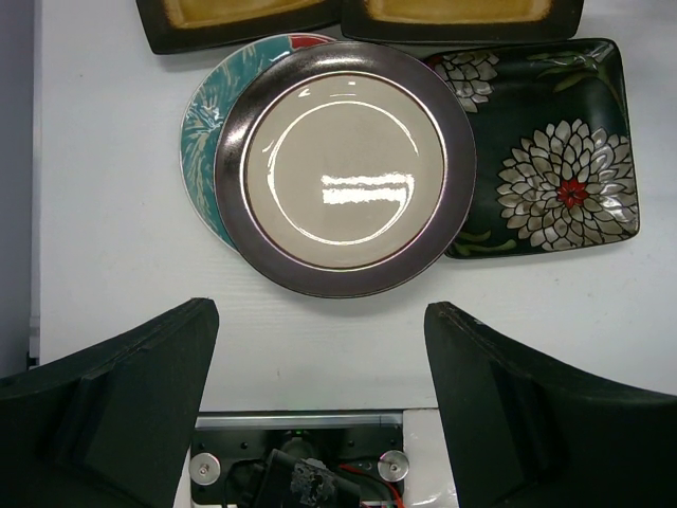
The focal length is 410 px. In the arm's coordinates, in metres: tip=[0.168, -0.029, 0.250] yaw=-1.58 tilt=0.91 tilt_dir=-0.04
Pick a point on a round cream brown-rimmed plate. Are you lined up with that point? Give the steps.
Round cream brown-rimmed plate: at (344, 171)
Where the gripper would land if lowered vertically: (319, 288)
Gap right in the picture ≈ 0.021 m
Gap up in the picture ≈ 0.102 m
Picture right, in the arm's axes = (cos(yaw), sin(yaw)) = (cos(-1.58), sin(-1.58)) = (-0.009, -1.000)
Picture up, in the arm's axes = (-sin(yaw), cos(yaw)) = (1.000, -0.009)
Move = gap right * picture right + gap up * picture up = 0.021 * (-0.009, -1.000) + 0.102 * (1.000, -0.009) = (0.102, -0.022) m
Target = tip + move = (0.168, -0.029) + (0.102, -0.022) = (0.270, -0.051) m
Distance to move = sqrt(0.102^2 + (-0.022)^2) = 0.104 m
Lined up (within 0.02 m)? 0.104 >= 0.02, so no
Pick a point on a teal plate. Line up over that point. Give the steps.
Teal plate: at (213, 101)
Where the gripper would land if lowered vertically: (319, 288)
Gap right in the picture ≈ -0.098 m
Gap up in the picture ≈ 0.168 m
Picture right, in the arm's axes = (cos(yaw), sin(yaw)) = (cos(-1.58), sin(-1.58)) = (-0.009, -1.000)
Picture up, in the arm's axes = (-sin(yaw), cos(yaw)) = (1.000, -0.009)
Move = gap right * picture right + gap up * picture up = -0.098 * (-0.009, -1.000) + 0.168 * (1.000, -0.009) = (0.169, 0.096) m
Target = tip + move = (0.168, -0.029) + (0.169, 0.096) = (0.337, 0.067) m
Distance to move = sqrt(0.169^2 + 0.096^2) = 0.194 m
Already lined up (within 0.02 m)? 0.194 >= 0.02, so no
